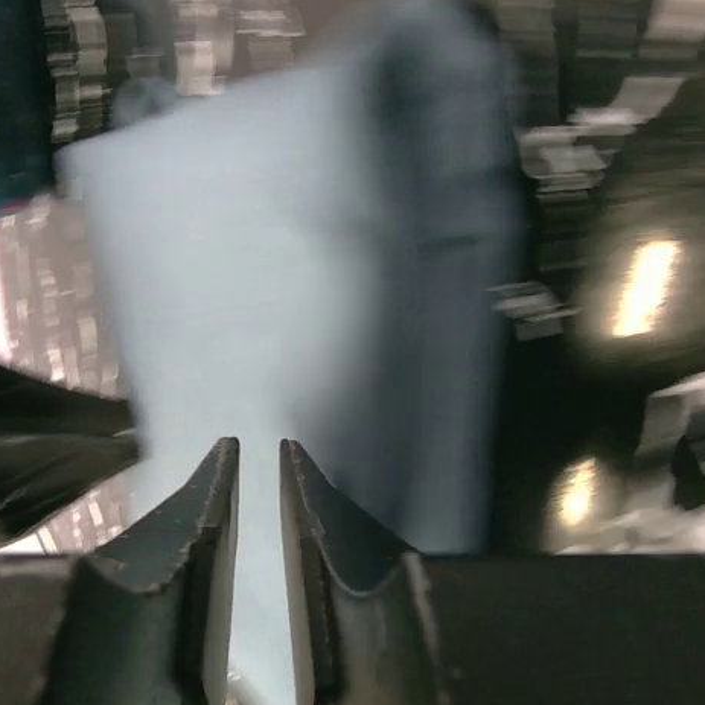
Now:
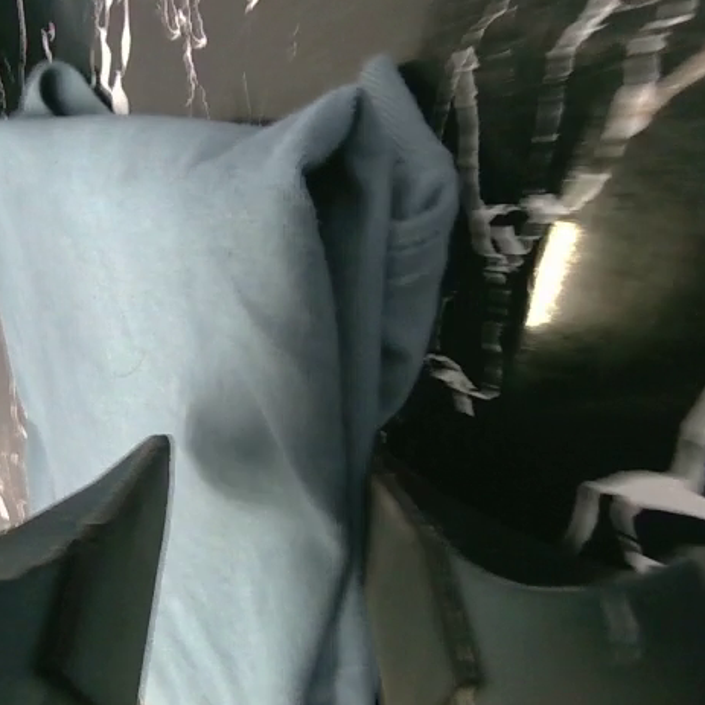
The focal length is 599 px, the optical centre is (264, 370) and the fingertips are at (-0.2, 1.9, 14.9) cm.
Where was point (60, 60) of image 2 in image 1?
[144, 76]
